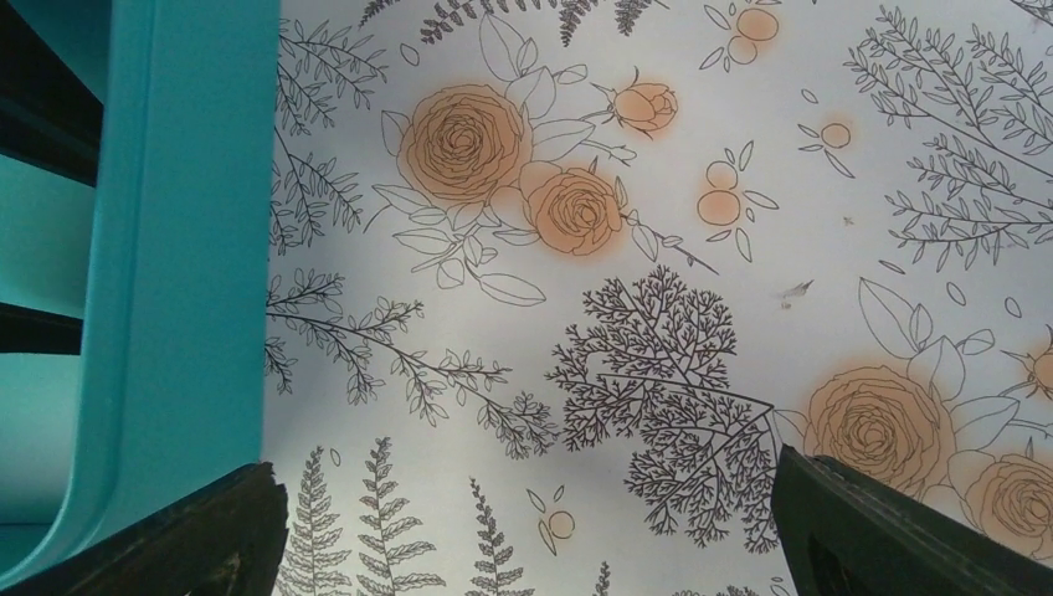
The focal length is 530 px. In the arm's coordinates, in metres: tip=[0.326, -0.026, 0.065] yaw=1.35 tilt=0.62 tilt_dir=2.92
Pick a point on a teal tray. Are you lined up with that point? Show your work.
Teal tray: pixel (169, 56)
Where the gripper would land, going straight down: (541, 458)
Offset right in the picture ≈ -0.085 m
Offset up in the picture ≈ 0.094 m
Picture right, in the arm's axes = (cos(yaw), sin(yaw)) = (cos(1.35), sin(1.35)) = (0.219, 0.976)
Picture up, in the arm's axes = (-sin(yaw), cos(yaw)) = (-0.976, 0.219)
Move = offset right * picture right + offset up * picture up = -0.085 * (0.219, 0.976) + 0.094 * (-0.976, 0.219) = (-0.110, -0.062) m
Goal = tip + move = (0.326, -0.026) + (-0.110, -0.062) = (0.216, -0.088) m
Distance to move = sqrt((-0.110)^2 + (-0.062)^2) = 0.126 m
Lined up (within 0.02 m)? 0.126 >= 0.02, so no
